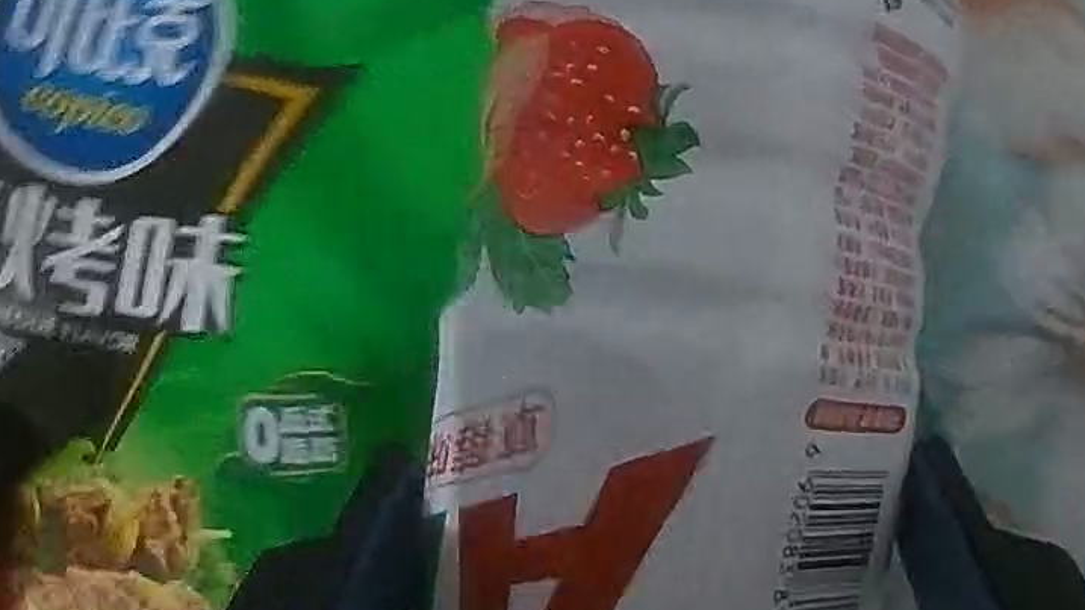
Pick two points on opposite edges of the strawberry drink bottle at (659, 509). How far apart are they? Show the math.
Physical size ≈ 5.4 cm
Edge pixels: (430, 483), (887, 536)
Size in the image = √((887 − 430)² + (536 − 483)²) = 460 px
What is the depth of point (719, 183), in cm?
10.1
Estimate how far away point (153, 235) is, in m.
0.128
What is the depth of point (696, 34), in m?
0.103
